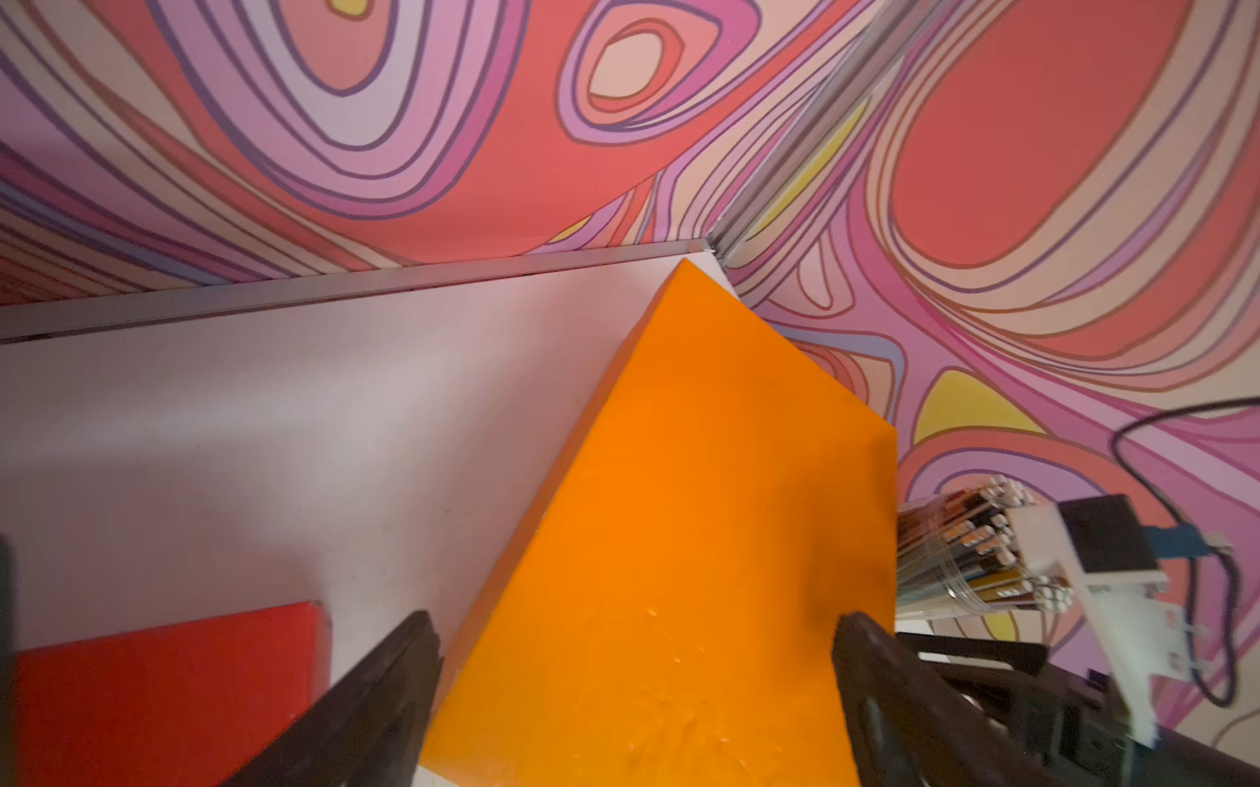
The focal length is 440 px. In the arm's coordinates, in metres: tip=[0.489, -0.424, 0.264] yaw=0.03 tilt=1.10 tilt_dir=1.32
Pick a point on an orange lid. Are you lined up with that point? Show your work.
Orange lid: pixel (682, 511)
Spot straight below the gripper: (490, 660)
Error right in the image ~ 0.101 m
Error up in the image ~ 0.074 m
Image right, in the arm's axes = (cos(yaw), sin(yaw)) = (cos(0.03), sin(0.03)) = (1.000, 0.030)
Image up, in the arm's axes = (-sin(yaw), cos(yaw)) = (-0.030, 1.000)
Move = error right * image right + error up * image up = 0.101 * (1.000, 0.030) + 0.074 * (-0.030, 1.000) = (0.099, 0.077) m
Target = tip + move = (0.489, -0.424) + (0.099, 0.077) = (0.588, -0.347) m
Length of the move = sqrt(0.099**2 + 0.077**2) = 0.125 m
Lined up (within 0.02 m)? 0.125 >= 0.02, so no
